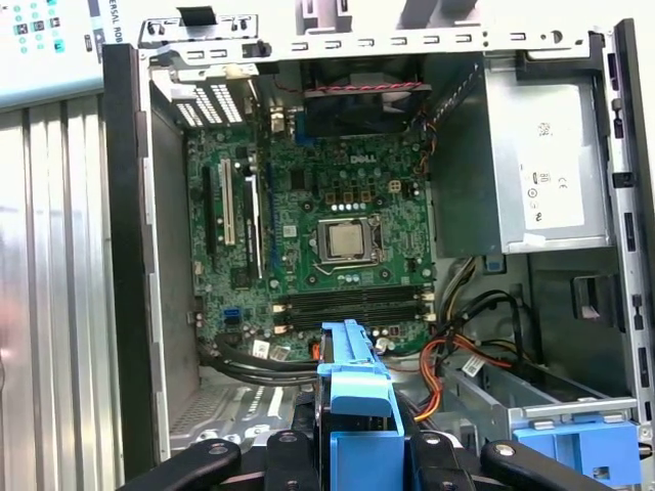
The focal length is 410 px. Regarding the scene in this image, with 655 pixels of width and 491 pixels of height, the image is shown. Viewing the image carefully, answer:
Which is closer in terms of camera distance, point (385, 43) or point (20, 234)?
point (385, 43)

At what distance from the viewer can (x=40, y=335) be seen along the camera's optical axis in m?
0.417

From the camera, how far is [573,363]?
1.132 ft

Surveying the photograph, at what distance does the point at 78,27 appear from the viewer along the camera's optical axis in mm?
404

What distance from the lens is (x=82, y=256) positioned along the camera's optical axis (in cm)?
42.4

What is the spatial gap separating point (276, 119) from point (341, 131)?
0.073 m

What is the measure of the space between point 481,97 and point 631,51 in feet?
0.332

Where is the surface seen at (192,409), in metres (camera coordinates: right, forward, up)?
(-0.114, 0.340, -0.135)

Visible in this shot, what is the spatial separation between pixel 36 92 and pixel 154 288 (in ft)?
0.986

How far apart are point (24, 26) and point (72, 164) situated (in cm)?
14.2

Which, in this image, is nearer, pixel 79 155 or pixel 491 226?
pixel 491 226

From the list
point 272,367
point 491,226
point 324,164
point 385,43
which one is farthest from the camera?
point 324,164

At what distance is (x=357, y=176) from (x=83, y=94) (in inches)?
11.73

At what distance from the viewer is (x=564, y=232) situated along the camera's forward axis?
28.1 centimetres

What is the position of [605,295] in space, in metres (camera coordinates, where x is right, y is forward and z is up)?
(0.194, 0.280, -0.031)

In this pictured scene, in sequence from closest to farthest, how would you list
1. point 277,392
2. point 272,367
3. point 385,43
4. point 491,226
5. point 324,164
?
point 385,43 → point 491,226 → point 272,367 → point 277,392 → point 324,164

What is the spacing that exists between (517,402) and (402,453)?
285mm

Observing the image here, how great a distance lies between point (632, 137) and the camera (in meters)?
0.274

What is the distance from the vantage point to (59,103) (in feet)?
1.402

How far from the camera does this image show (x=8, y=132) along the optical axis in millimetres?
425

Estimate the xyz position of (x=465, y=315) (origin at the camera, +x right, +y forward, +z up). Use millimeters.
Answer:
(140, 412, -66)

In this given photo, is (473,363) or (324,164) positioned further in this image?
(324,164)

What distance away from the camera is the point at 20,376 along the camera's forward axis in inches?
16.31
